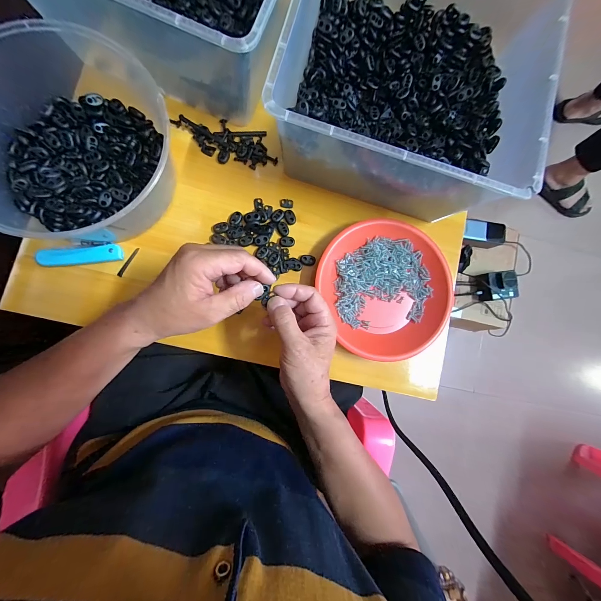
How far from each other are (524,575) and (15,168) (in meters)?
1.886

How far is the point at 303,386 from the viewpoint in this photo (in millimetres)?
280

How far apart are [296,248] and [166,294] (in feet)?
0.658

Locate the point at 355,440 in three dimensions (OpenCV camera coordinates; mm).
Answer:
(66, 166, 322)

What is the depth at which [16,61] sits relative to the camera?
0.373 m

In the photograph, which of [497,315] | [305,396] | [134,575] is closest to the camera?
[134,575]

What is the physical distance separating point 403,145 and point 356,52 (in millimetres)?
168

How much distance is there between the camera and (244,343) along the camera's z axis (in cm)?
37.3

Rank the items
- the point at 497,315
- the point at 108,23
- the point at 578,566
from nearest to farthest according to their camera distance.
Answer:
the point at 108,23 < the point at 497,315 < the point at 578,566

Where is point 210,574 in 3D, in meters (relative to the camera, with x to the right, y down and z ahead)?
(-0.062, 0.187, 0.185)

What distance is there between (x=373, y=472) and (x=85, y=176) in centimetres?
51.6

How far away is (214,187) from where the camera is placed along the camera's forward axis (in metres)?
0.386

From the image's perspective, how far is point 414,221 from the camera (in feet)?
1.366

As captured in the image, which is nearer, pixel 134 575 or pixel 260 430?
pixel 134 575

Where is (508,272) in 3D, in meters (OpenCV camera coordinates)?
(0.507, -0.068, 0.662)

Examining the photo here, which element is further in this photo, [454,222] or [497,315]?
[497,315]

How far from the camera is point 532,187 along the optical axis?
0.282m

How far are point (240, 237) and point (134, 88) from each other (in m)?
0.251

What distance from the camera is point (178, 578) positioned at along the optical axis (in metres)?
0.178

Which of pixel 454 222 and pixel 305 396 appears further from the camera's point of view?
pixel 454 222

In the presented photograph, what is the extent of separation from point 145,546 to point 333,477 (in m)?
0.197

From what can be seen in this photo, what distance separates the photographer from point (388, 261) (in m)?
0.394

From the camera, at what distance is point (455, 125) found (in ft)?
1.189
